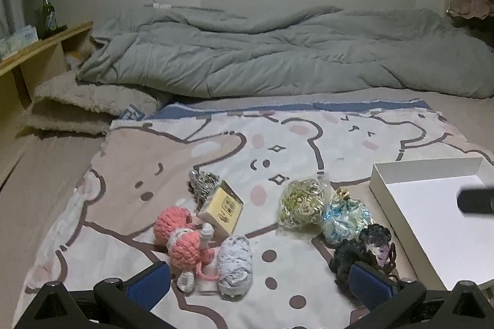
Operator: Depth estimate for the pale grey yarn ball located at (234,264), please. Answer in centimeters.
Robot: 32.5 centimeters
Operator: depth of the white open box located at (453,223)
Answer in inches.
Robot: 15.4 inches
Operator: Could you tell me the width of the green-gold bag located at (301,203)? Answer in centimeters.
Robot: 8.2 centimeters
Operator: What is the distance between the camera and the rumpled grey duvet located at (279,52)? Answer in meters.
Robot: 0.840 meters
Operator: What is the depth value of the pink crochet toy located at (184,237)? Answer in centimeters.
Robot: 32.9 centimeters
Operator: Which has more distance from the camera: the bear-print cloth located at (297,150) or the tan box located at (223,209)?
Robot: The bear-print cloth
